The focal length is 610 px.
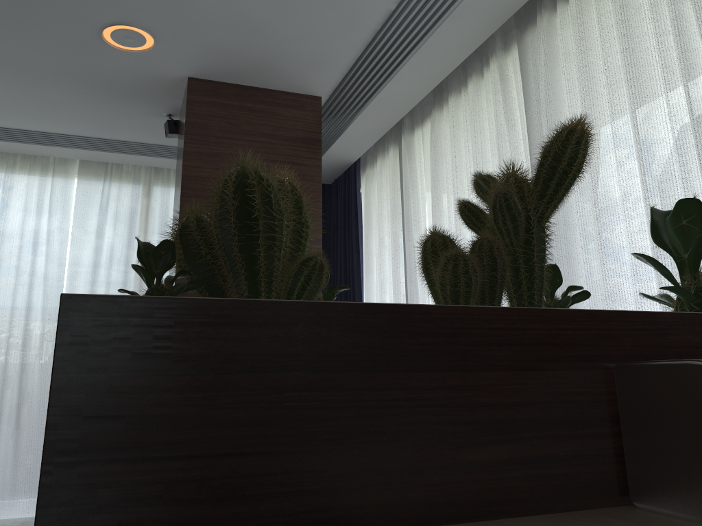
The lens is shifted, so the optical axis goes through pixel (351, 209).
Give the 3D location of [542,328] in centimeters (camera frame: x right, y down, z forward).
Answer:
(21, 13, 65)

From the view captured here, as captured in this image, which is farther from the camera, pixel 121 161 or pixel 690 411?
pixel 121 161

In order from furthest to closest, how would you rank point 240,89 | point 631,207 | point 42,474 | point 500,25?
1. point 240,89
2. point 500,25
3. point 631,207
4. point 42,474

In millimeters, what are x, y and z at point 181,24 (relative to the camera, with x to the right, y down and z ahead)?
(-820, -890, 2928)

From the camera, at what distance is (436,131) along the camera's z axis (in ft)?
12.2

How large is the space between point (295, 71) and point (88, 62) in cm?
111

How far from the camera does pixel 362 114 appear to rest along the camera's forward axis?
13.0 feet

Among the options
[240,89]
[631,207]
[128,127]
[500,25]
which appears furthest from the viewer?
[128,127]

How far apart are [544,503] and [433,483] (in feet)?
0.41

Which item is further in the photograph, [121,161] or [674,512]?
[121,161]

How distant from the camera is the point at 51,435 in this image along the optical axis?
0.47 metres

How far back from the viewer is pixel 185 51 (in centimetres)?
317

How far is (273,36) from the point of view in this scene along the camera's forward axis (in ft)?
9.97

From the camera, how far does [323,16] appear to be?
2.88m

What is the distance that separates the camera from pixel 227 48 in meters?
3.14

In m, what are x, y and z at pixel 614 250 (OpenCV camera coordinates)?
(0.99, 0.16, 2.27)

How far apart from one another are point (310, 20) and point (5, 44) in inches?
61.7

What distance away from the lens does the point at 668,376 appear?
60 centimetres

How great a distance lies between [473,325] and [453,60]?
2859 mm

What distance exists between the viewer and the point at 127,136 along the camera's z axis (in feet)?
13.9

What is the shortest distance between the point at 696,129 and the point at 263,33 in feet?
6.48

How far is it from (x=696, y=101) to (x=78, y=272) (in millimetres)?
4136

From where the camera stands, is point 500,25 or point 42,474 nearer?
point 42,474
